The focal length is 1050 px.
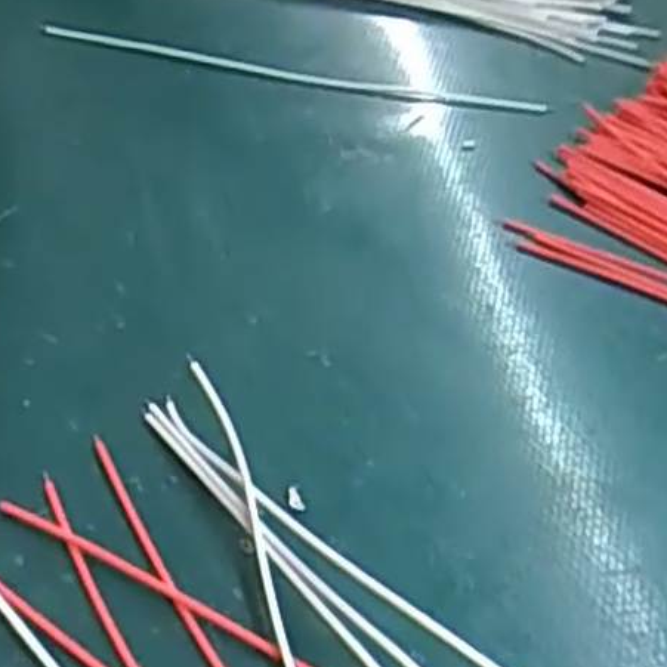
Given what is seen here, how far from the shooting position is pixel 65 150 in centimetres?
28.1

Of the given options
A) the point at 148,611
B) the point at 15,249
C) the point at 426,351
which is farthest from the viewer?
the point at 15,249

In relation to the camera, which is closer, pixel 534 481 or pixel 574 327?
pixel 534 481

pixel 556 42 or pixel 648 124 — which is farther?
pixel 556 42

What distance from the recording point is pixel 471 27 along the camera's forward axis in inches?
12.66

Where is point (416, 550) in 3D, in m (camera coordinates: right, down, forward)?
(0.016, 0.041, 0.199)

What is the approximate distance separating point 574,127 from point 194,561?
0.155 m

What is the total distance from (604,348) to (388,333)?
1.89 inches

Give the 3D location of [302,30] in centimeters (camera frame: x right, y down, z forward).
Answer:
(-0.9, -9.0, 31.2)

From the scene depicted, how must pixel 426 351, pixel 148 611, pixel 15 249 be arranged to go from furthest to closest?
pixel 15 249 > pixel 426 351 > pixel 148 611

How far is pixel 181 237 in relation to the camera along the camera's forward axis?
25.8 cm

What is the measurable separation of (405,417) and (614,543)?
49 millimetres

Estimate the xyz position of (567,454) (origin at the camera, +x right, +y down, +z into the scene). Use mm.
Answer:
(47, 25, 212)

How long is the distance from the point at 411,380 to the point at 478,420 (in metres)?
0.017

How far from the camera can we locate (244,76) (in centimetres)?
30.1

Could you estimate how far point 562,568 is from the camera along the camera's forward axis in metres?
0.196

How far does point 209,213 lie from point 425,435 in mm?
86

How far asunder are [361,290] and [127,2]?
5.51 inches

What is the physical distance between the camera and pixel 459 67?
305mm

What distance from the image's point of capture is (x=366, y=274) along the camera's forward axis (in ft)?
0.821

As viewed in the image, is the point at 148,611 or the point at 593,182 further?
the point at 593,182

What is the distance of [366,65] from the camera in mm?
299

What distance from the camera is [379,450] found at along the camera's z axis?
0.702 feet
